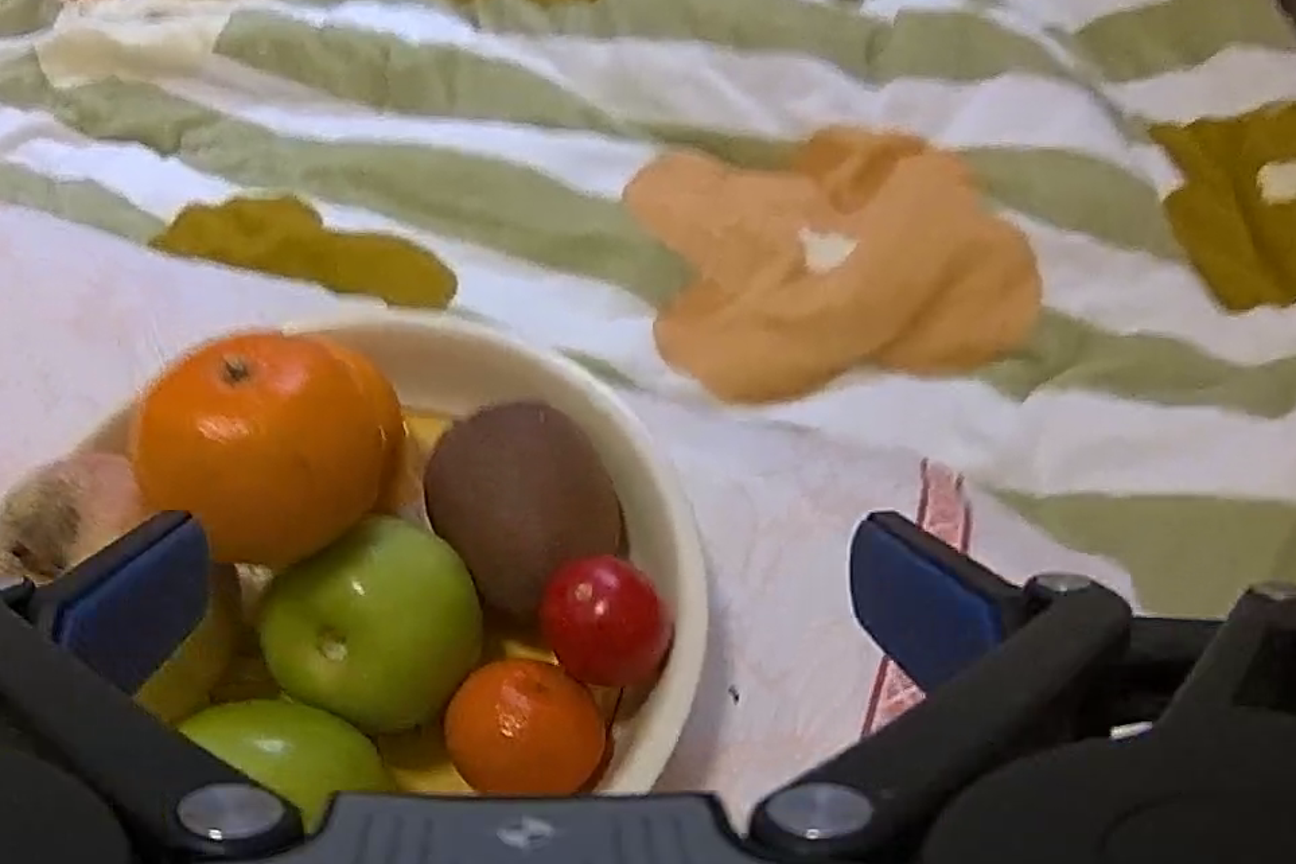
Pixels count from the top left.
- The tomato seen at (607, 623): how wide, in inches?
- Roughly 1.1 in.
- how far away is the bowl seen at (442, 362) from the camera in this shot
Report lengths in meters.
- Roughly 0.310 m.
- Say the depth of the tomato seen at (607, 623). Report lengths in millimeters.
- Roughly 219 mm.
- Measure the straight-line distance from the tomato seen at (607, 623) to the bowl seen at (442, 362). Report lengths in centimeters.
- Roughly 11.4 cm.
